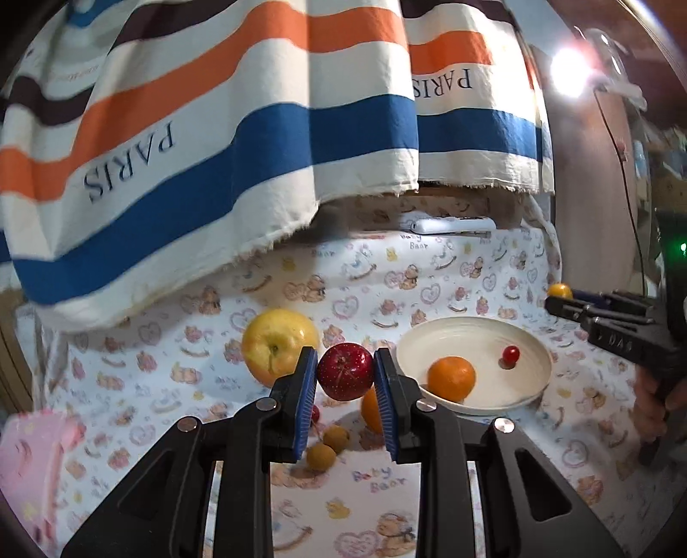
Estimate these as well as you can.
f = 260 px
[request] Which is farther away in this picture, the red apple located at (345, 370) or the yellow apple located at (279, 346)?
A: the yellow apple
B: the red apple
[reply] A
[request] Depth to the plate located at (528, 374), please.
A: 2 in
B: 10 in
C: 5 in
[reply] B
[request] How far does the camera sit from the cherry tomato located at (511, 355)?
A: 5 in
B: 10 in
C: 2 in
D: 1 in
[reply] B
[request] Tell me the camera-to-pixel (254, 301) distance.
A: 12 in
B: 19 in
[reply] A
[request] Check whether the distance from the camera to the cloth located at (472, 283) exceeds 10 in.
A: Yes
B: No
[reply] A
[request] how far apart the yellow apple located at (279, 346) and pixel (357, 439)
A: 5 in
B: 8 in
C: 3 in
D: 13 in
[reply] A
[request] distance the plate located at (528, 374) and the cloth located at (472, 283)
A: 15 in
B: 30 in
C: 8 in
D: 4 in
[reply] C
